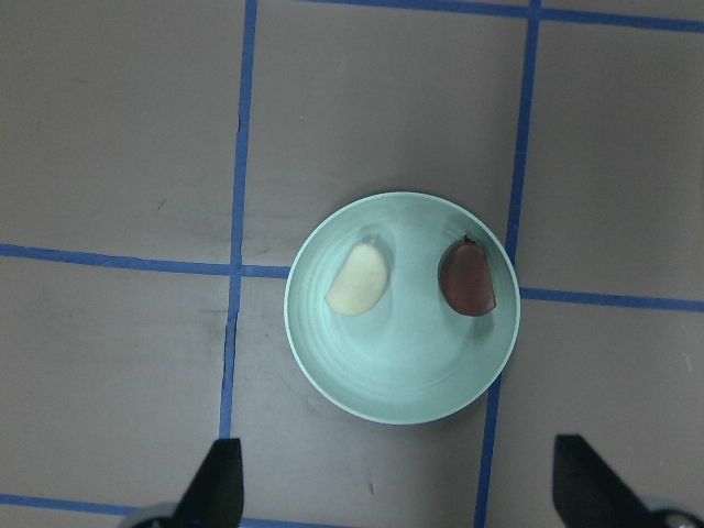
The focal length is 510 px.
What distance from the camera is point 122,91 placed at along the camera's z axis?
443mm

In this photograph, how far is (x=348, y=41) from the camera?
0.44m

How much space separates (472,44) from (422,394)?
30.8 cm

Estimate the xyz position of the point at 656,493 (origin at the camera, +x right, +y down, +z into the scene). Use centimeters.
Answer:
(27.9, 21.5, 47.2)

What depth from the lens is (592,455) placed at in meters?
0.13

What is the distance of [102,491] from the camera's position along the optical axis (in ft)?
1.57

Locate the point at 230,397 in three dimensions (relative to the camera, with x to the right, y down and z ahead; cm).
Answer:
(-11.6, 12.4, 46.8)

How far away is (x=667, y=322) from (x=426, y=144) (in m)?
0.27

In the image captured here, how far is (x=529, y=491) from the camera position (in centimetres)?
47.3

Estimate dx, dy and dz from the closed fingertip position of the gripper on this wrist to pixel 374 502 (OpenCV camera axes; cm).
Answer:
(0.5, 16.5, 31.6)

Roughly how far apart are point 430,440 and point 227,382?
7.67 inches

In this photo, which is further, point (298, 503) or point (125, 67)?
point (298, 503)

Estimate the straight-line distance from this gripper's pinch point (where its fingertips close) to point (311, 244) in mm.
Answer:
285

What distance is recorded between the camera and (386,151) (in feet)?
1.46

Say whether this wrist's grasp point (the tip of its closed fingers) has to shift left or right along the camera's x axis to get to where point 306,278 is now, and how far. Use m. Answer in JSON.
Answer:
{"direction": "left", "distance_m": 0.056}

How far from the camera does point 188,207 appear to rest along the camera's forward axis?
0.45m

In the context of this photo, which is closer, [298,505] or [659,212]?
[659,212]

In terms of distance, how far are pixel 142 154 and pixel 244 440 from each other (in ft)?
0.90

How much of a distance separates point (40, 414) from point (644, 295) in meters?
0.56

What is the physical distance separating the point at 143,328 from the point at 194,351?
50mm

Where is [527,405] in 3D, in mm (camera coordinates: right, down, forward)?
(156, 130, 465)

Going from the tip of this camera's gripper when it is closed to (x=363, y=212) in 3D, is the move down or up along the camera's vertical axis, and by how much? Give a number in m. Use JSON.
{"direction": "up", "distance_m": 0.101}

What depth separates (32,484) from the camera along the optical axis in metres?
0.48

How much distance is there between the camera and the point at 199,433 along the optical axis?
47.2cm
